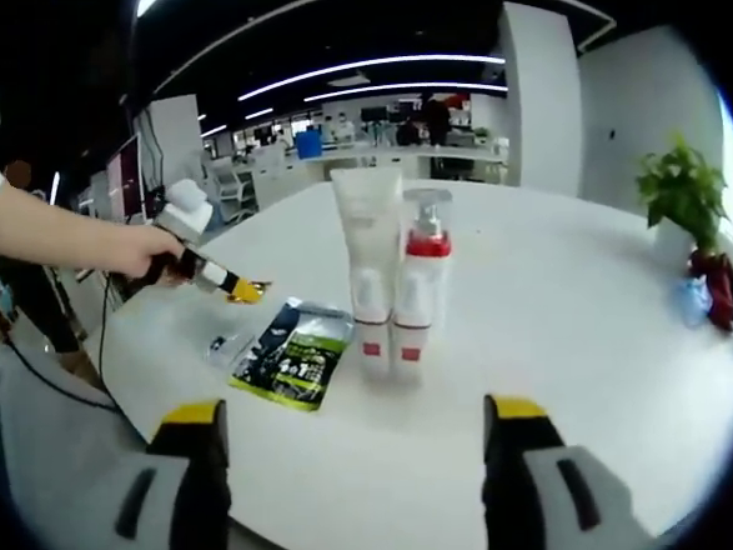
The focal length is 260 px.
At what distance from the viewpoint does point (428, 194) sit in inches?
7.90

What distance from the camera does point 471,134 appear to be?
3039mm

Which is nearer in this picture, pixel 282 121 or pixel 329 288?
pixel 329 288

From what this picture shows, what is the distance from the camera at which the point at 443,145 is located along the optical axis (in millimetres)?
3244

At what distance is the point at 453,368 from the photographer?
0.246 metres

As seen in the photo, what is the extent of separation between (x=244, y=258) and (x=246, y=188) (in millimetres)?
3129

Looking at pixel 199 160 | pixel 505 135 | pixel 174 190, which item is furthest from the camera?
pixel 505 135

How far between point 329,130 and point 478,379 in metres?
5.843

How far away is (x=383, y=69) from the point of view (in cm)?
413.8

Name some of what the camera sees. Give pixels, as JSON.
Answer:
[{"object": "white tube", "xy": [365, 268]}]

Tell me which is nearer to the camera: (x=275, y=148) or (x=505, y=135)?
(x=275, y=148)

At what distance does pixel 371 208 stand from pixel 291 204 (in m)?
0.757

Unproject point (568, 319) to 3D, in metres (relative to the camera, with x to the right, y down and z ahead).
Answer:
(0.277, 0.057, 0.275)

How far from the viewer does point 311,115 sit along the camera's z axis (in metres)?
4.968

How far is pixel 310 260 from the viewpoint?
0.482 metres

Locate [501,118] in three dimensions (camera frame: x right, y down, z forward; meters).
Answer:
(2.699, -3.115, 4.006)

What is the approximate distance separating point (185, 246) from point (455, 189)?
0.886m

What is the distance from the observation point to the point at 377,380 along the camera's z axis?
0.237m
